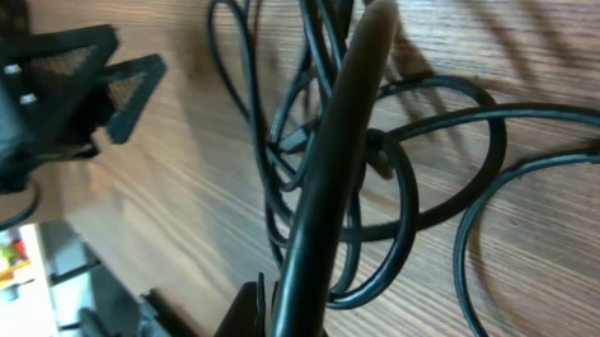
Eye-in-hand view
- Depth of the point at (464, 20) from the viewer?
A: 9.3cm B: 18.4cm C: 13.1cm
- B
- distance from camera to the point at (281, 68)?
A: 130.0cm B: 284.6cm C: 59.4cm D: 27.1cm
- D
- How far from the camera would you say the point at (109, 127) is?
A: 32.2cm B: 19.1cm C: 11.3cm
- A
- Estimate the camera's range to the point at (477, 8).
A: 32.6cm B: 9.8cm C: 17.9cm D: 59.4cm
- C
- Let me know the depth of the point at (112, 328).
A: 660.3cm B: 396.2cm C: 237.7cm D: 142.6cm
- C
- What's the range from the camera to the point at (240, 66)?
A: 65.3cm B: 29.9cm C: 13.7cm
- B
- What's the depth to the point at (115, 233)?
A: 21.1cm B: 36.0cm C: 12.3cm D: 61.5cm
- D
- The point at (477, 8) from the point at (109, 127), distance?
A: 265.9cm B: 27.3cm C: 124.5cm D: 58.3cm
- B
